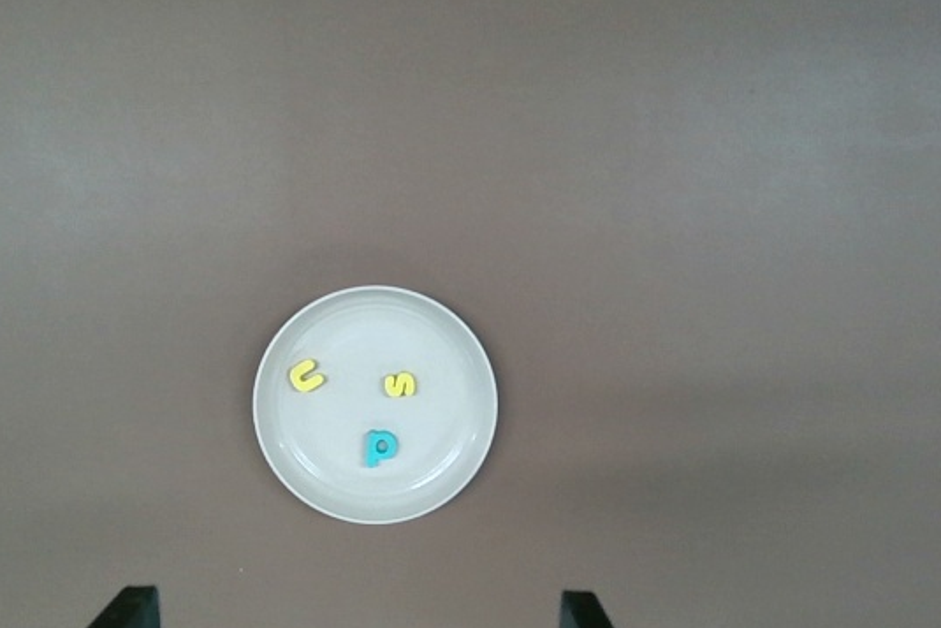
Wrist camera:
Query: The plate near [377, 382]: how far in front of the fingers, along the direction the hand points? Answer in centimetres. Round it. Reply in plain English.
Result: About 40 cm along the axis.
Query: Within 4 cm, is the end effector aimed at the plate near [377, 382]?
Result: yep
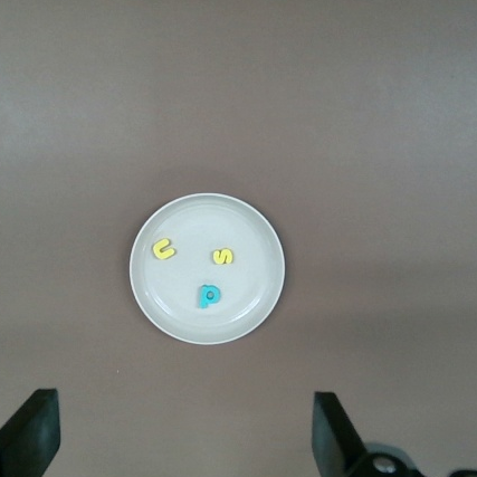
Query: The plate near [207, 265]: how far in front of the fingers, along the direction the hand points? Answer in centimetres. Round it. Reply in plain English.
Result: About 41 cm along the axis.
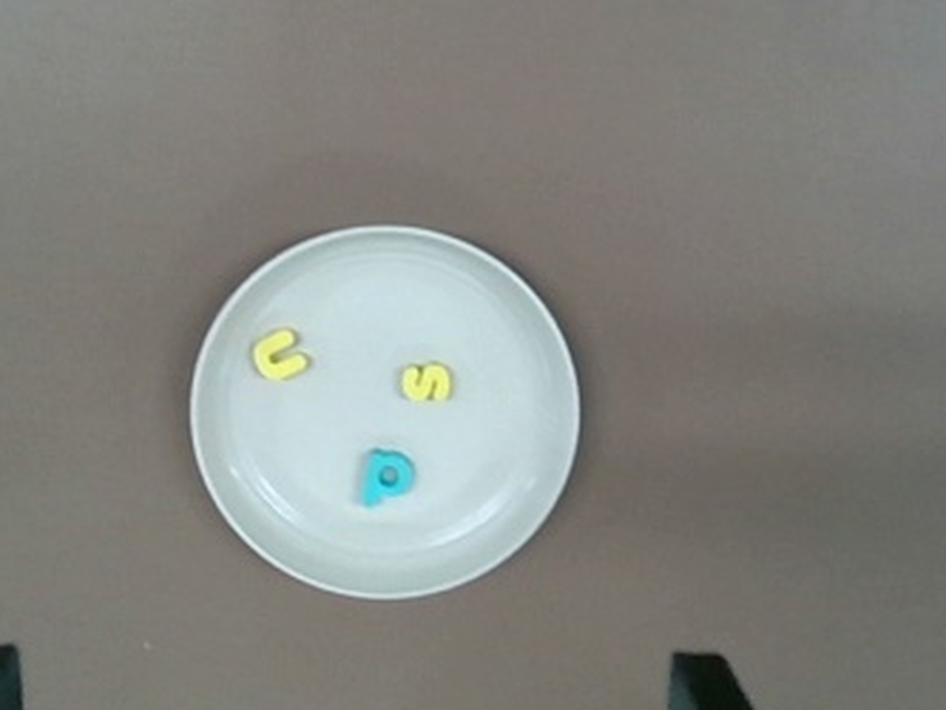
Query: The plate near [384, 384]: how far in front of the fingers, along the direction the hand points? Answer in centimetres. Round it. Reply in plain English.
Result: About 41 cm along the axis.
